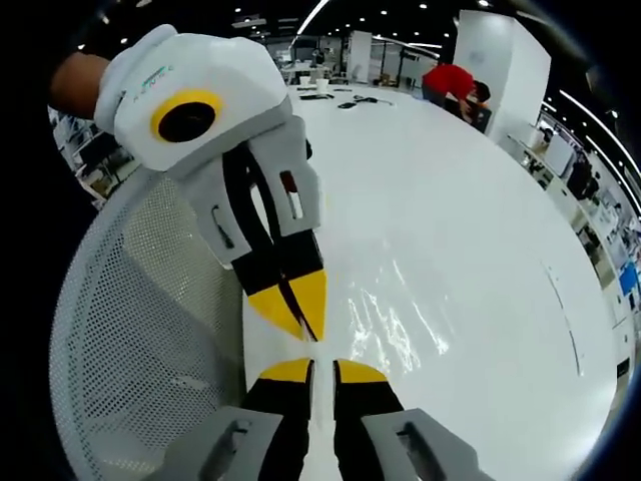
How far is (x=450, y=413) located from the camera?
0.146m

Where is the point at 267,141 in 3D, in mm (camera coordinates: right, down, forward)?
(-27, -59, 93)

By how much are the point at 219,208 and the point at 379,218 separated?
24.4 cm

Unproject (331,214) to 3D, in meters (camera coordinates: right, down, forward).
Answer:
(0.014, -0.062, 0.302)

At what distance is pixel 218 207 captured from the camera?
10.6 cm

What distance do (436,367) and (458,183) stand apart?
15.95 inches

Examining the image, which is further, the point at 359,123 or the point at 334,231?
the point at 359,123

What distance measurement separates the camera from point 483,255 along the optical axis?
0.888 feet

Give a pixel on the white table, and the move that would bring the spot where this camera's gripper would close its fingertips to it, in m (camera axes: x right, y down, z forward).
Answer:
(481, 200), offset (0.347, -0.183, 0.234)

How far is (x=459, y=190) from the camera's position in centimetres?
37.2

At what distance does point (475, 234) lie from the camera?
296 mm

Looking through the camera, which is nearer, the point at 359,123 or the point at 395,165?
the point at 395,165

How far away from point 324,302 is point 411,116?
0.950m

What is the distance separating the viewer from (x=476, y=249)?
0.277m

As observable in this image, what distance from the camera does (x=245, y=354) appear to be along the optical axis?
18.6cm

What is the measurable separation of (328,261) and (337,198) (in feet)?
0.395

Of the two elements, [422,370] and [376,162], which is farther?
[376,162]

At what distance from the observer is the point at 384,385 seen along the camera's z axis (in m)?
0.075
